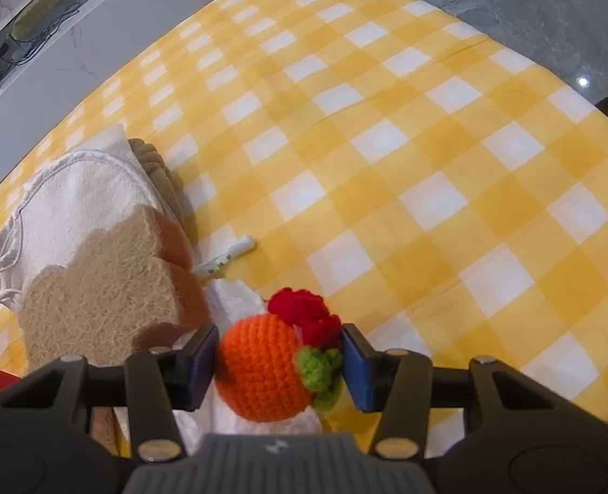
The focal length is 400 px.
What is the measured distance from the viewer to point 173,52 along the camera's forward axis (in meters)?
0.419

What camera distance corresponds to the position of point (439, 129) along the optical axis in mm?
235

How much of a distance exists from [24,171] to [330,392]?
52.5cm

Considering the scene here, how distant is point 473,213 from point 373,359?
5.34 inches

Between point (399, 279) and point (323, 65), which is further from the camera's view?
point (323, 65)

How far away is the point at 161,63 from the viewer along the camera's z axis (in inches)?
16.47

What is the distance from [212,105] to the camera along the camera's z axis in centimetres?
33.3

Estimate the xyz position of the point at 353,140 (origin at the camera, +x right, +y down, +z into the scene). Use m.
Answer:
(0.033, -0.068, 0.256)

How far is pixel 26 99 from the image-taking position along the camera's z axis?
4.215ft

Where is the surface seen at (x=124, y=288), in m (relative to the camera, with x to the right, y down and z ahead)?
(-0.084, 0.020, 0.176)

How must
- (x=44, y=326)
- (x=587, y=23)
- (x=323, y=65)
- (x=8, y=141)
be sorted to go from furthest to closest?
(x=8, y=141)
(x=587, y=23)
(x=323, y=65)
(x=44, y=326)

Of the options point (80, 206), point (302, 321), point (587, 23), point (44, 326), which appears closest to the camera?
point (302, 321)

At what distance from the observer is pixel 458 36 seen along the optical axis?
0.880ft

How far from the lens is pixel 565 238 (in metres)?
0.178

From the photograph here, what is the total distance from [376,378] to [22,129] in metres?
1.820

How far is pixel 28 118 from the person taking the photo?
134.3 cm

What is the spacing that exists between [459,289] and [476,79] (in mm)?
150

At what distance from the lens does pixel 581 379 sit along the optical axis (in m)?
0.147

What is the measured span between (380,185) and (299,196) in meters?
0.051

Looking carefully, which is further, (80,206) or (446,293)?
(80,206)

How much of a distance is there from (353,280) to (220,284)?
7.3 centimetres

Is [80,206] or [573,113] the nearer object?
[573,113]

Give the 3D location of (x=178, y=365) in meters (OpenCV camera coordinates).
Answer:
(-0.031, 0.030, 0.095)
